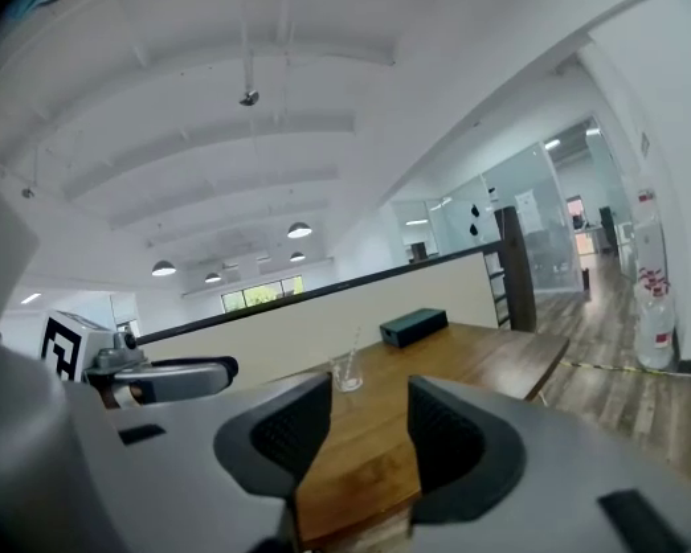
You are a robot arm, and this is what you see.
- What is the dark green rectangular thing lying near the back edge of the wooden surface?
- A dark green box
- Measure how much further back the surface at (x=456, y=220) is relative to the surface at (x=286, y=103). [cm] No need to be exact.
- 156 centimeters
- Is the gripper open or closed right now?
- The gripper is open, with a gap between its two black-padded fingers.
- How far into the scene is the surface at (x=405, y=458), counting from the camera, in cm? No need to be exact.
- 24 centimeters
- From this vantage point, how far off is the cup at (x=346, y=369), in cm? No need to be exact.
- 49 centimeters
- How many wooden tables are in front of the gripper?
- There is one wooden table.
